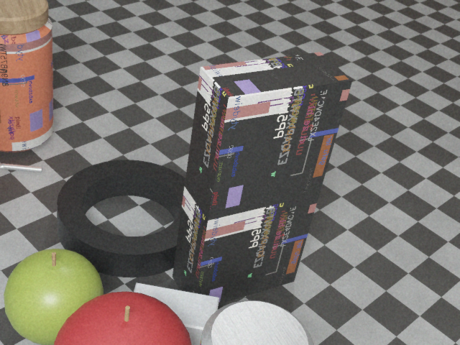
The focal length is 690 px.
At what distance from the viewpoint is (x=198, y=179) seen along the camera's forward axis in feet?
1.445

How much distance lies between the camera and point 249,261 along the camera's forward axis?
48.8 centimetres

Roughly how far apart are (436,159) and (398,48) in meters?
0.246

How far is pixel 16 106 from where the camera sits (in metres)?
0.574

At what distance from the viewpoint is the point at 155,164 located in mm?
584

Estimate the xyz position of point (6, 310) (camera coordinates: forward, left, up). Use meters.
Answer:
(0.435, 0.142, -0.088)

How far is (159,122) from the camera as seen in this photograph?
0.679 m

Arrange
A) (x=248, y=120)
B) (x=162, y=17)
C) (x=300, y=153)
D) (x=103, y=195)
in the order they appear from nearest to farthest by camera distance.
(x=248, y=120) < (x=300, y=153) < (x=103, y=195) < (x=162, y=17)

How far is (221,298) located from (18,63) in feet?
0.815

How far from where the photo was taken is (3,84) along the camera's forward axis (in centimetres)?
55.9

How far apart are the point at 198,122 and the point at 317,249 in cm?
19.3

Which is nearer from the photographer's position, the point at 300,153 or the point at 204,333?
the point at 204,333

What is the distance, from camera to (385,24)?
95.0 cm

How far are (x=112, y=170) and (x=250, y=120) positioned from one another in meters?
0.202

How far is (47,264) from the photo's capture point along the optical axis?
0.432 metres

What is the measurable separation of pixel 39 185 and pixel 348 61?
431 mm

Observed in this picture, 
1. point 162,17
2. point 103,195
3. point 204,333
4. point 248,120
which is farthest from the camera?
point 162,17

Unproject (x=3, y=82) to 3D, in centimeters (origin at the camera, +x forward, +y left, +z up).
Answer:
(55.8, 18.4, 7.3)

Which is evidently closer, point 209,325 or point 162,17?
point 209,325

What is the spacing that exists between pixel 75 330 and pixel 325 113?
0.198 m

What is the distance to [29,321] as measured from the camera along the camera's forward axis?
0.421 m

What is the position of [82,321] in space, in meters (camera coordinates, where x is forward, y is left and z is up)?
(0.384, 0.083, -0.084)

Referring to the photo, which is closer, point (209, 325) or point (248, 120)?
point (209, 325)
